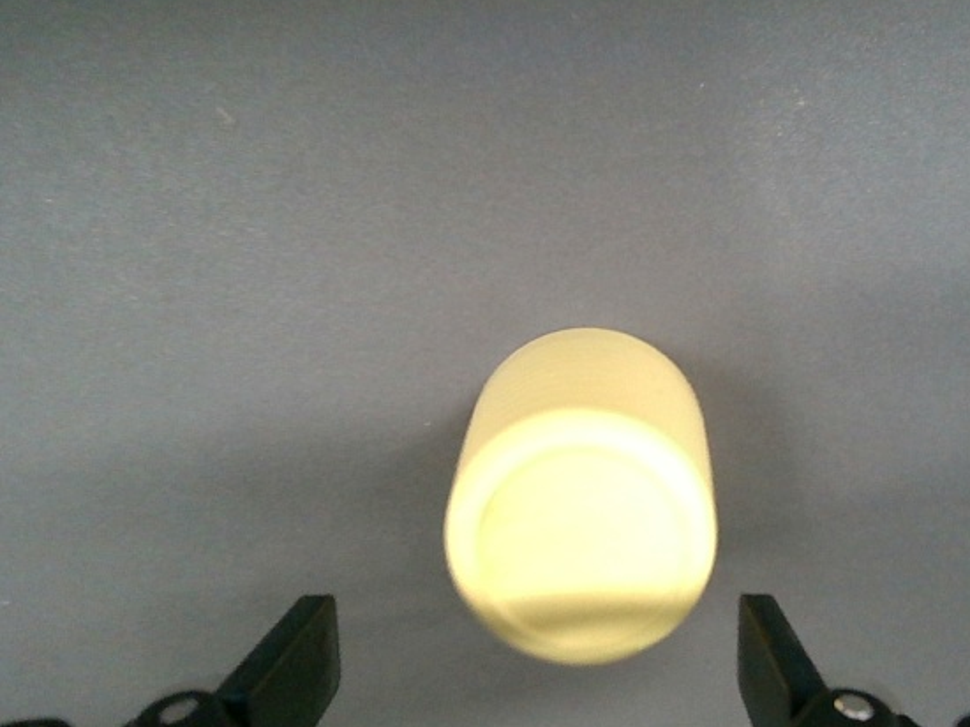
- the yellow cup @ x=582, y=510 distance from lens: 14 centimetres
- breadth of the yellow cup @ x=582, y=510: 6 centimetres
